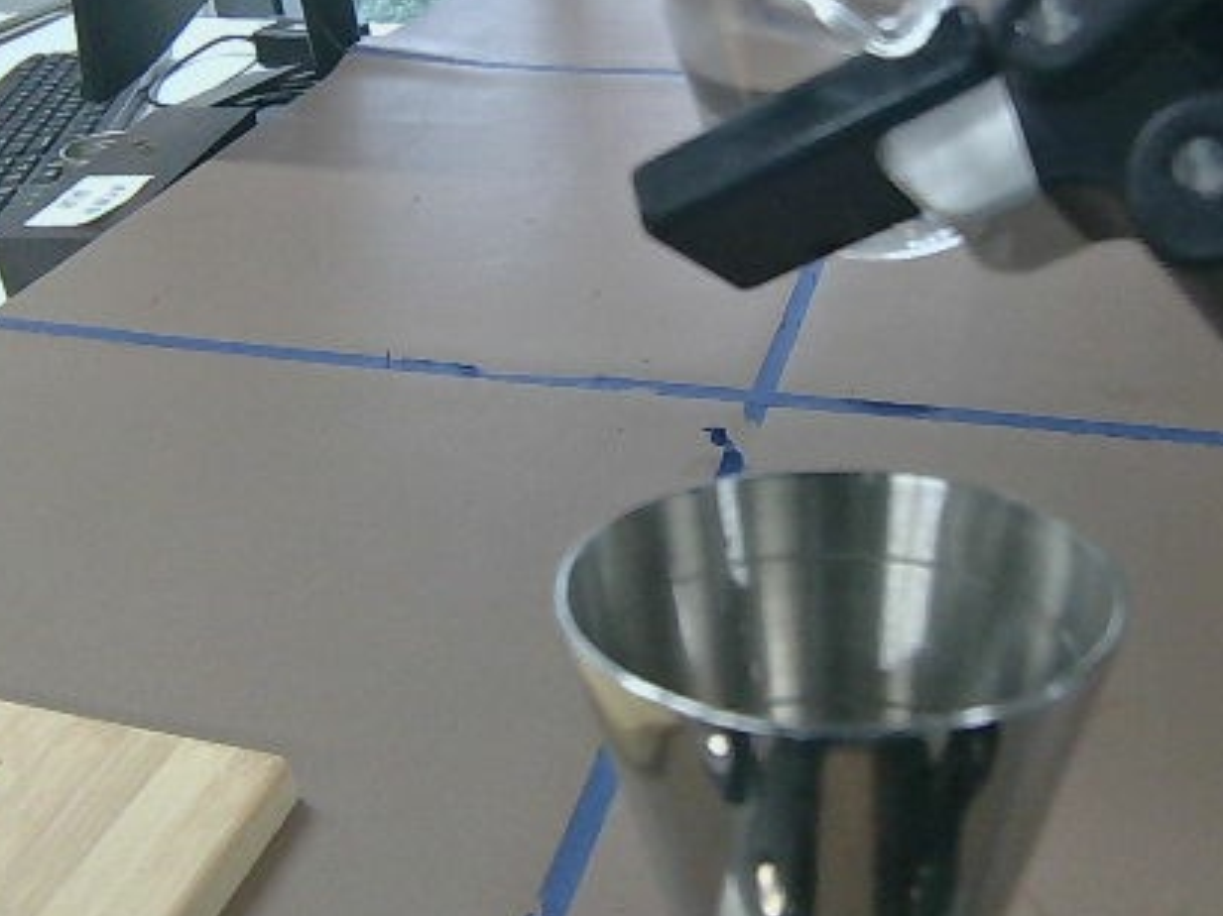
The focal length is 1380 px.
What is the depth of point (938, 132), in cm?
12.3
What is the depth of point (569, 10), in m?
1.111
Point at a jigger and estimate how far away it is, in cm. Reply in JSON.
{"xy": [843, 623], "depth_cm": 22.9}
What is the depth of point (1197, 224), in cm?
10.5
